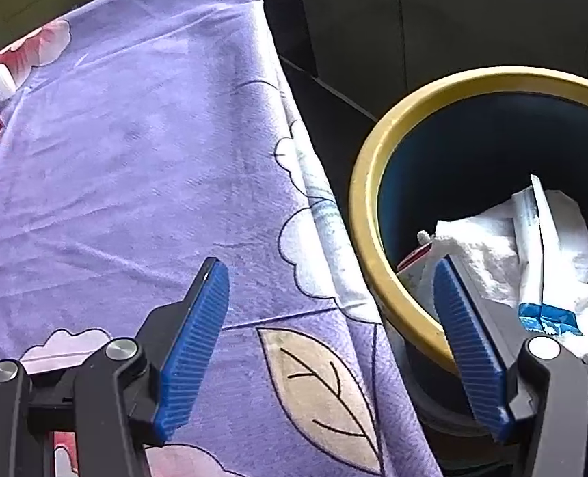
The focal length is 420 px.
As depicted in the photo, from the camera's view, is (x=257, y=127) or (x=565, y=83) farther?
(x=565, y=83)

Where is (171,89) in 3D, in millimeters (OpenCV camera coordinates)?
(-81, -93, 252)

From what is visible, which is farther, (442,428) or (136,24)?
(442,428)

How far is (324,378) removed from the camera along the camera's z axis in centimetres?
13.2

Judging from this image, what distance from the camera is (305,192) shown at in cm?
17.6

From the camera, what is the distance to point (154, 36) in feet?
0.996

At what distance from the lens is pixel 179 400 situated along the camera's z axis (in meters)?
0.081

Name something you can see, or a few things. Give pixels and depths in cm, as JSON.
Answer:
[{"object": "blue-and-white wrapper", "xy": [534, 253], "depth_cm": 22.5}]

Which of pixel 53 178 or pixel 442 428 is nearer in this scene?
pixel 53 178

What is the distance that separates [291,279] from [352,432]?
61 mm

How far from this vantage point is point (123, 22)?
33.1 centimetres

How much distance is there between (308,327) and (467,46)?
69.7 cm

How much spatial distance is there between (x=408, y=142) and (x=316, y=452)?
20.6 centimetres

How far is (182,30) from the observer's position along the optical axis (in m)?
0.297

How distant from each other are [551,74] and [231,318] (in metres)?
0.271

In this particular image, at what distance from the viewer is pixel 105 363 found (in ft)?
0.253

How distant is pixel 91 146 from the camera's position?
236mm

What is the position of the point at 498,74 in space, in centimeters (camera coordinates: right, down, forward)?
(14.6, -11.3, 26.0)
